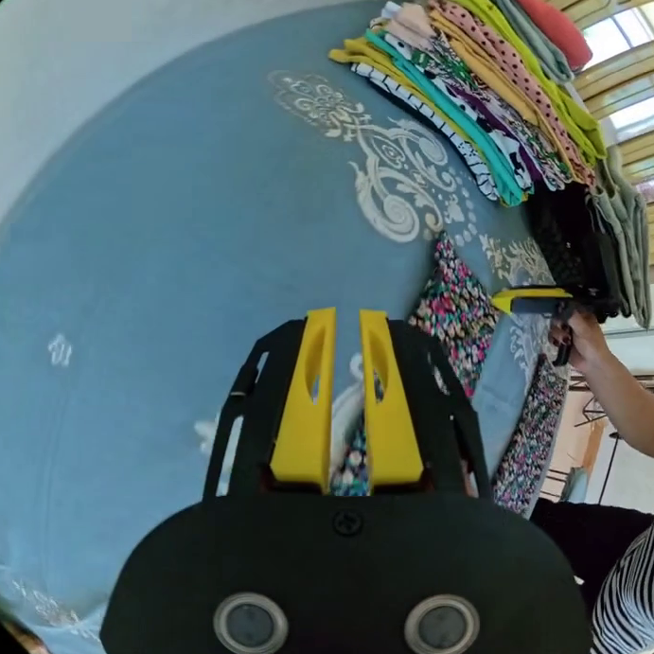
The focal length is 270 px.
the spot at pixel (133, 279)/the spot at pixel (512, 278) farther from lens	spot at pixel (512, 278)
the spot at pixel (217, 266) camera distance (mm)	241
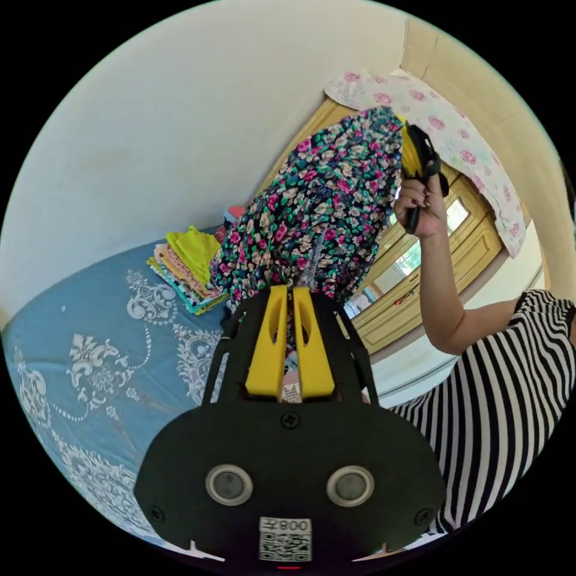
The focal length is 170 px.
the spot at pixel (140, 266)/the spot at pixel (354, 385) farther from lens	spot at pixel (140, 266)
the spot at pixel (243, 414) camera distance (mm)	48
